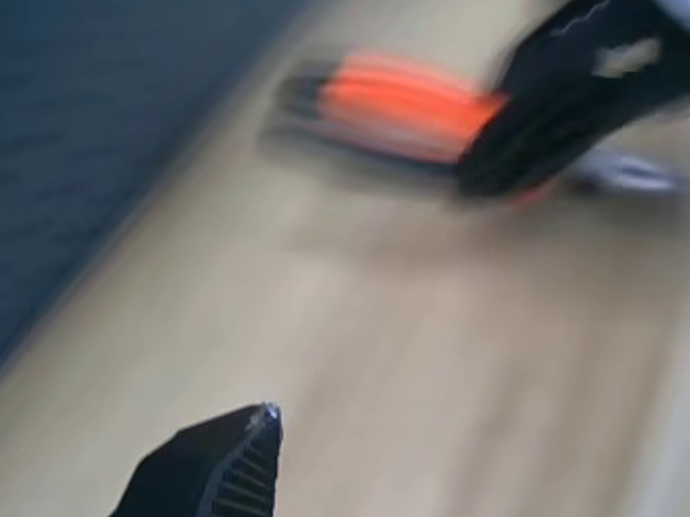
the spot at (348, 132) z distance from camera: 34.2 cm
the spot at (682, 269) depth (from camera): 29.8 cm
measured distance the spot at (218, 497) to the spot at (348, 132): 27.6 cm
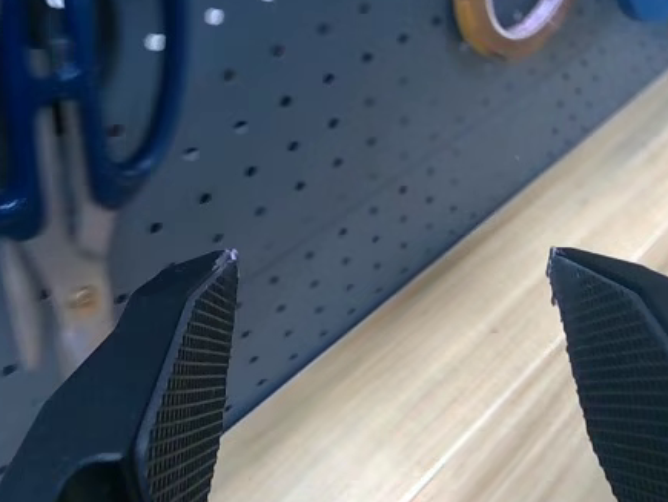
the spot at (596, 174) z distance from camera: 46.3 cm
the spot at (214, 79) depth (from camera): 21.6 cm
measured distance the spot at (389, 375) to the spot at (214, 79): 21.1 cm
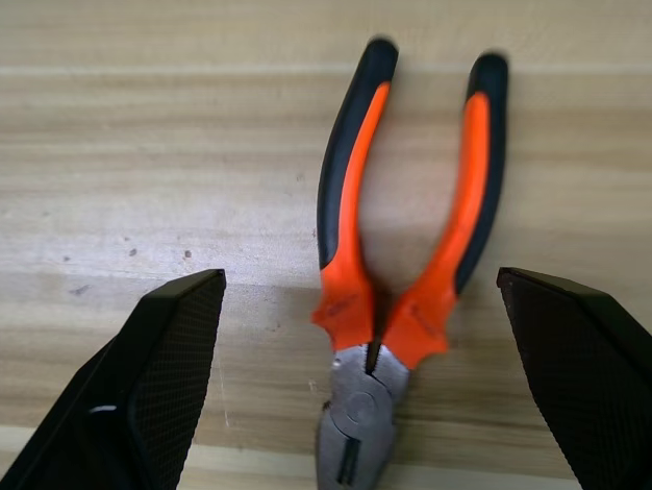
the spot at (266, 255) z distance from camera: 13.7 cm
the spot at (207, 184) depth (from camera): 14.1 cm
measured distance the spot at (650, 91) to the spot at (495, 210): 7.2 cm
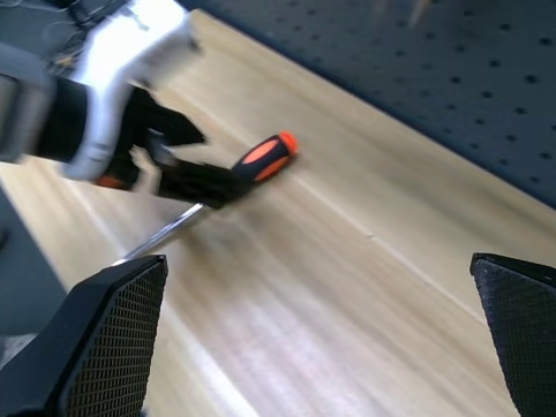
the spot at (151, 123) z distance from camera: 29.2 cm
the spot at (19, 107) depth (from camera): 23.4 cm
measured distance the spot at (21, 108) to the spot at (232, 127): 21.4 cm
